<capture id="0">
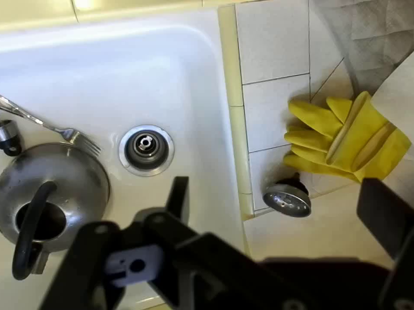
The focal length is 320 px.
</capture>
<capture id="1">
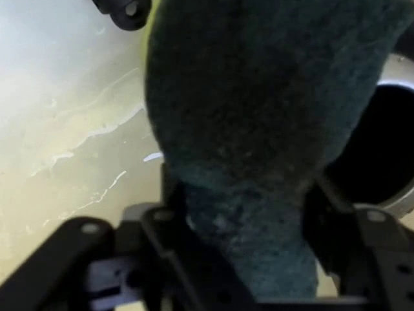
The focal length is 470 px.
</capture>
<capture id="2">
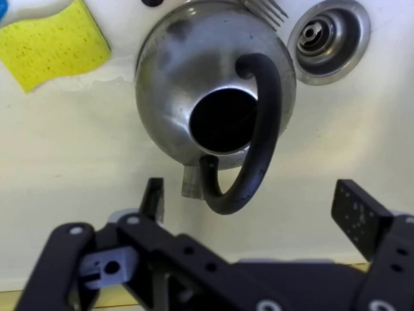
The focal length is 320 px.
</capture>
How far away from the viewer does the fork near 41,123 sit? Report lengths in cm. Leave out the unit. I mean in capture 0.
57.8
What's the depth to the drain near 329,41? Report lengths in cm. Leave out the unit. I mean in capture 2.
44.3
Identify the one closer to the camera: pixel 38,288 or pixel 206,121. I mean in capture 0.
pixel 206,121
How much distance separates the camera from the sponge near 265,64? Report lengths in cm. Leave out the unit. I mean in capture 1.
12.2
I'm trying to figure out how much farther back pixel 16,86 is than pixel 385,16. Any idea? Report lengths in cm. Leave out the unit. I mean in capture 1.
19.5
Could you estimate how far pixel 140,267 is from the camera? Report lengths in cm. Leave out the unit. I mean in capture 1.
11.8
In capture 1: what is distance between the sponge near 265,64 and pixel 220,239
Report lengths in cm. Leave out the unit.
5.2
